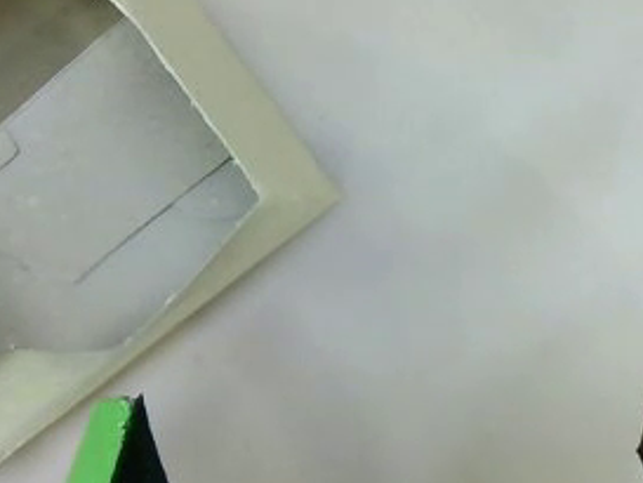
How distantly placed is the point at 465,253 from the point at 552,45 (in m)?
0.064

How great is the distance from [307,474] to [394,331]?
5.0 cm

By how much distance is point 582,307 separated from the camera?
0.230m

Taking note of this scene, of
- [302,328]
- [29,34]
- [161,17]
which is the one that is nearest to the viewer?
[161,17]

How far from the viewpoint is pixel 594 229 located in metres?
0.230

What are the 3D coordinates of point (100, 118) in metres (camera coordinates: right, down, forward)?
(-0.068, -0.037, 0.255)

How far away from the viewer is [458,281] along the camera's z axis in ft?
0.776

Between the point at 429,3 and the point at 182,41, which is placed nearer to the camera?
the point at 182,41

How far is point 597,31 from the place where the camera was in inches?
9.01

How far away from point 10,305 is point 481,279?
14.6cm

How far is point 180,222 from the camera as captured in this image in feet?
0.822

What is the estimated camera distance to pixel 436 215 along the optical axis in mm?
238

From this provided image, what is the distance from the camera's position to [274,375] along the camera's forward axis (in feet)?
0.808

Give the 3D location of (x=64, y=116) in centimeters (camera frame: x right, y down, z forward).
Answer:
(-8.0, -3.8, 25.7)

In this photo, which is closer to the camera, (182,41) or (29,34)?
(182,41)

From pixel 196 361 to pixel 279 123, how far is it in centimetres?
7.4

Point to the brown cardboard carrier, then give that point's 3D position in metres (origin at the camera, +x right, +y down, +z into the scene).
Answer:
(22,225), at (-0.095, -0.004, 0.260)

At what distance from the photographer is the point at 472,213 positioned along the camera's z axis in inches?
9.28
